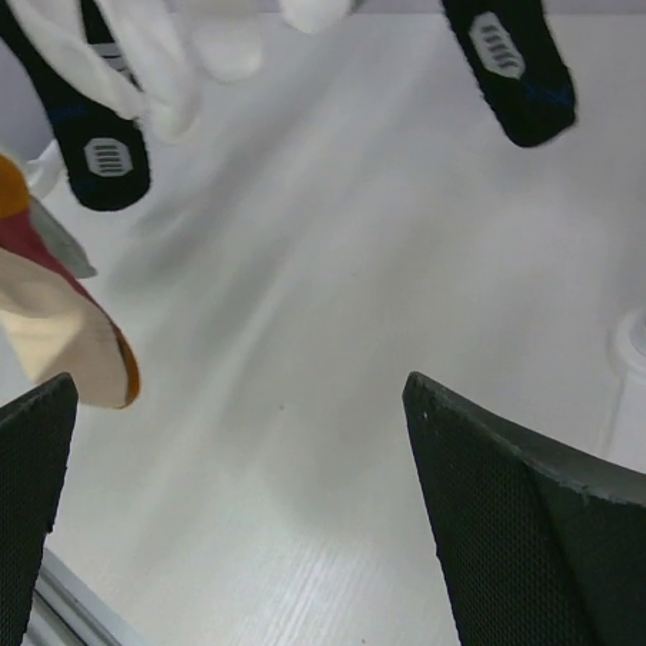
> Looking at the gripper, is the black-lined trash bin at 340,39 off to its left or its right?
not visible
